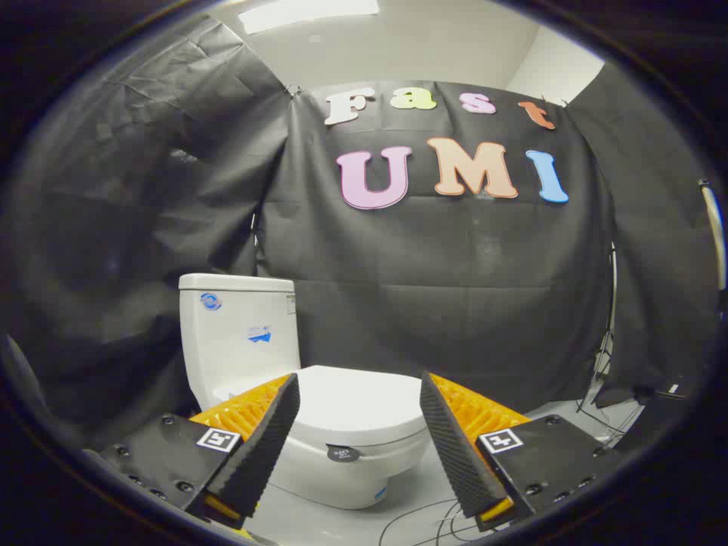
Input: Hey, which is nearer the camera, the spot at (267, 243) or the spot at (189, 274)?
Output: spot at (189, 274)
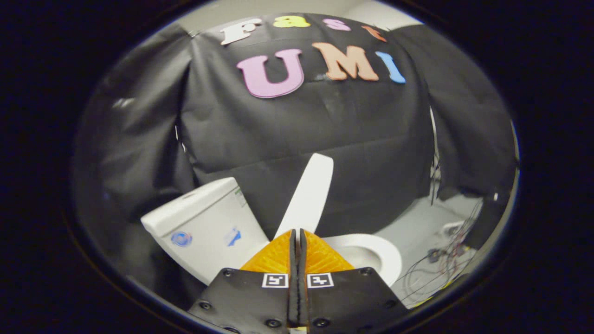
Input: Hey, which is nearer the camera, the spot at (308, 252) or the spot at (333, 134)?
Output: spot at (308, 252)
